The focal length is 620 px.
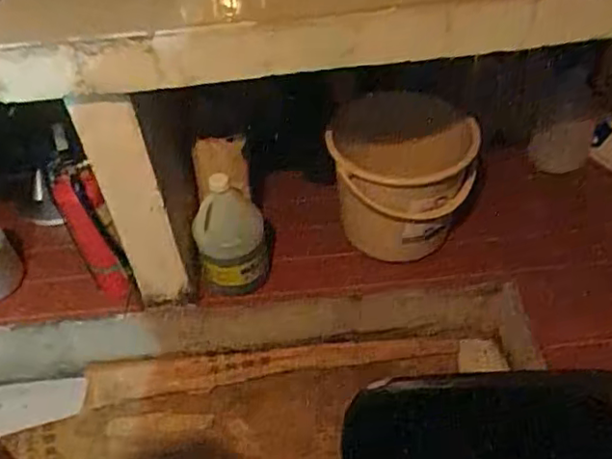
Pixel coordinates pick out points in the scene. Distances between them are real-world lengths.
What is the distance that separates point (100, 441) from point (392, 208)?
83.7 centimetres

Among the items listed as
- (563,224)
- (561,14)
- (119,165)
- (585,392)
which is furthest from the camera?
(563,224)

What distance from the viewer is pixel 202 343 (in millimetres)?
1414

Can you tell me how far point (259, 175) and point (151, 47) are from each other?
50.6 centimetres

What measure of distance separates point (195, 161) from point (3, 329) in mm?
571

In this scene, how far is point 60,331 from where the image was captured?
1358 millimetres

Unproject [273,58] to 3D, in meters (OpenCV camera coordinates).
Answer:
(-0.049, -0.254, 0.919)

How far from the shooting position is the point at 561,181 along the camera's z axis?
5.102ft

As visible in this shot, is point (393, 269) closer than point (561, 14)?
No

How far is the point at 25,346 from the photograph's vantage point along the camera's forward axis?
54.16 inches

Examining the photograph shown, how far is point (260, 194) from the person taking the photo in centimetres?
143.9

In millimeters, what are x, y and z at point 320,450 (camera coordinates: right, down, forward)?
(32, 495, 1386)

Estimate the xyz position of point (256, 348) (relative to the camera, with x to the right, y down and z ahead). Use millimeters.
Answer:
(-114, 276, 1436)

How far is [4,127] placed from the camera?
4.419 ft

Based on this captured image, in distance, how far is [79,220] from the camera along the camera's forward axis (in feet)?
4.115

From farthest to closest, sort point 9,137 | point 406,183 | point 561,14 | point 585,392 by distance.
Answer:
point 9,137
point 406,183
point 561,14
point 585,392

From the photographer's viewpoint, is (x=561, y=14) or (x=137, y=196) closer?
(x=561, y=14)

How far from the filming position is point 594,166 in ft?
5.120

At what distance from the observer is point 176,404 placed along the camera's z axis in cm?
142.2

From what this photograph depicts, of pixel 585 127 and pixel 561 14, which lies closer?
pixel 561 14

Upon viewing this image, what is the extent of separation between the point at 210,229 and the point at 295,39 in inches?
17.70

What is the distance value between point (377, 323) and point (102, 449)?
679mm

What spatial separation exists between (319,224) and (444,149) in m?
0.334
